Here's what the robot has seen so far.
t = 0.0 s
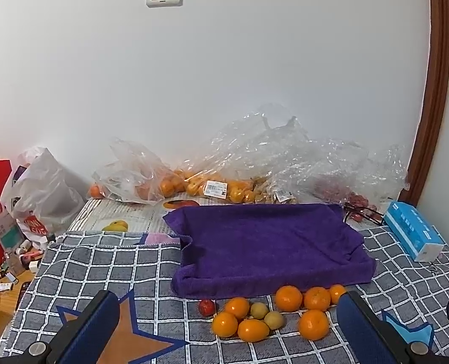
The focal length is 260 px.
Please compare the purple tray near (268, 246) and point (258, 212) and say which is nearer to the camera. the purple tray near (268, 246)
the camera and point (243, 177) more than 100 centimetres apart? no
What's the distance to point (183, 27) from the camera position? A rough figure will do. 55 centimetres
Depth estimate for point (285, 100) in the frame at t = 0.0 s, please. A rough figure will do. 64 centimetres
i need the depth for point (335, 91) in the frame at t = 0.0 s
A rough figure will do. 63 centimetres
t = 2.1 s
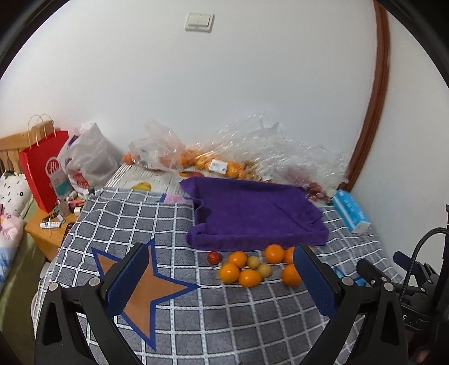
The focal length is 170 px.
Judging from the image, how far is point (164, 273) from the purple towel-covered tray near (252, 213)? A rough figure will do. 26 centimetres
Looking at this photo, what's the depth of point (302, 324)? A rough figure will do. 20 centimetres
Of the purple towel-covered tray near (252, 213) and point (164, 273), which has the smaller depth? point (164, 273)
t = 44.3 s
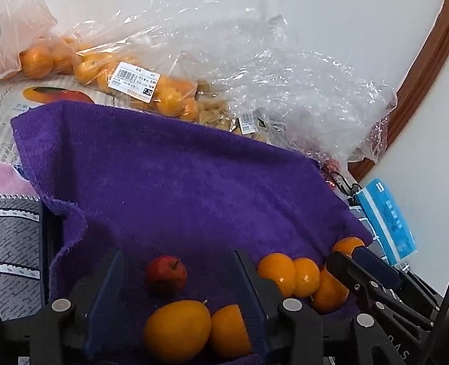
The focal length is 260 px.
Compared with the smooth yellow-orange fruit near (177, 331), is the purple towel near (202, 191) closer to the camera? no
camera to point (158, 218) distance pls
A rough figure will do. 18 centimetres
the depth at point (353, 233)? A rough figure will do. 29 centimetres
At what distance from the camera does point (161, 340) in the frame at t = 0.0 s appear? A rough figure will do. 28 centimetres
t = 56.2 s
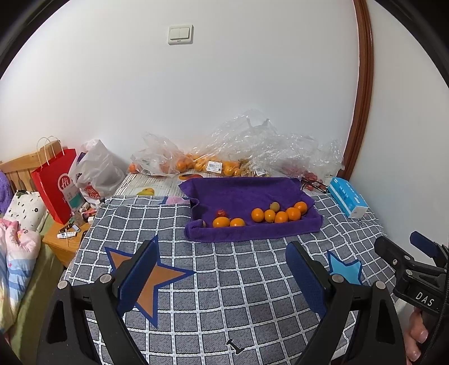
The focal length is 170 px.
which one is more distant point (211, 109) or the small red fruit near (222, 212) point (211, 109)
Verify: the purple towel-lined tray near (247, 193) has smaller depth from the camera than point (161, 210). no
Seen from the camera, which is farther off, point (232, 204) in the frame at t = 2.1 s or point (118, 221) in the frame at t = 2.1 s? point (232, 204) in the frame at t = 2.1 s
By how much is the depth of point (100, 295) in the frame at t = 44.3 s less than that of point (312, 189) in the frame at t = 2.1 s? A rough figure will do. 49 centimetres
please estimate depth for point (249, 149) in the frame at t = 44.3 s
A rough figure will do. 30 centimetres
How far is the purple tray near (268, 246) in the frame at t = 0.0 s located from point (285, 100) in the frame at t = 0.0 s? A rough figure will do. 38 centimetres
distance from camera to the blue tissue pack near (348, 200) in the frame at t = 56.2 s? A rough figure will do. 45 centimetres
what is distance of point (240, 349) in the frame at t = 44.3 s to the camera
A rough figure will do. 12 centimetres
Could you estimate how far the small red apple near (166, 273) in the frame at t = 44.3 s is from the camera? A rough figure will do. 14 centimetres
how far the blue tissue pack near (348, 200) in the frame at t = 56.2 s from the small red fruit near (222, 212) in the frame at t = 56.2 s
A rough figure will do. 41 centimetres
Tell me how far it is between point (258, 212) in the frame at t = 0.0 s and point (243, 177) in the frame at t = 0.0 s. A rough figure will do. 12 centimetres
